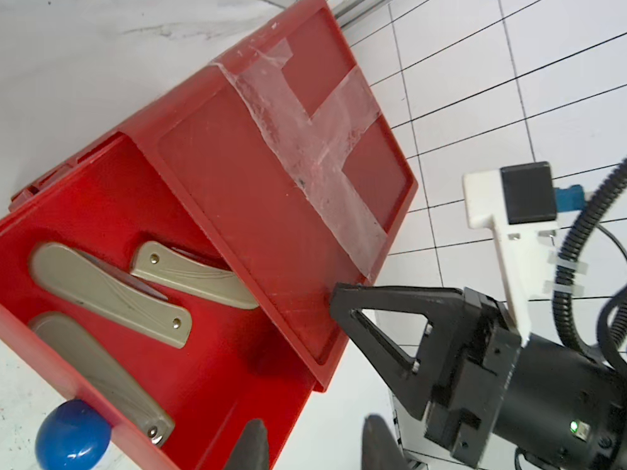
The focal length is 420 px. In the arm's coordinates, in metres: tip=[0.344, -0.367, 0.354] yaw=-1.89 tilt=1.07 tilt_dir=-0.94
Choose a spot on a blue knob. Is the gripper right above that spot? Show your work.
Blue knob: pixel (71, 436)
Spot straight below the gripper: (71, 391)
Error right in the image ≈ 0.004 m
Error up in the image ≈ -0.019 m
Image right, in the arm's axes = (cos(yaw), sin(yaw)) = (cos(-1.89), sin(-1.89)) = (-0.314, -0.949)
Image up, in the arm's axes = (-sin(yaw), cos(yaw)) = (0.949, -0.314)
Move = error right · image right + error up · image up = 0.004 · (-0.314, -0.949) + (-0.019) · (0.949, -0.314) = (-0.019, 0.002) m
Goal = tip + move = (0.344, -0.367) + (-0.019, 0.002) = (0.325, -0.365) m
Distance to move = √((-0.019)² + 0.002²) = 0.019 m
Lined up (within 0.02 m)? 0.019 < 0.02, so yes
